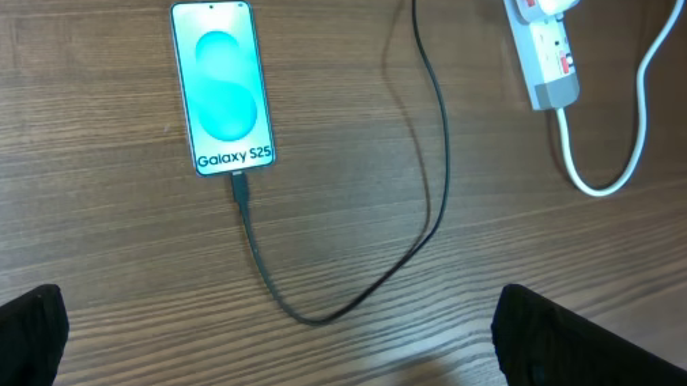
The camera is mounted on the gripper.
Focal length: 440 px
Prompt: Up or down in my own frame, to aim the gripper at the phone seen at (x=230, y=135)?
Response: Down

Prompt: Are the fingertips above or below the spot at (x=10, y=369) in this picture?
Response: Above

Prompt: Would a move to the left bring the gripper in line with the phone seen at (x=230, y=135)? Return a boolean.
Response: True

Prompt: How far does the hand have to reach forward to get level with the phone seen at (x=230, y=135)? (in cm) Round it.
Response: 27 cm

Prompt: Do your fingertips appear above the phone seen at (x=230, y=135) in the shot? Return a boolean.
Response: False

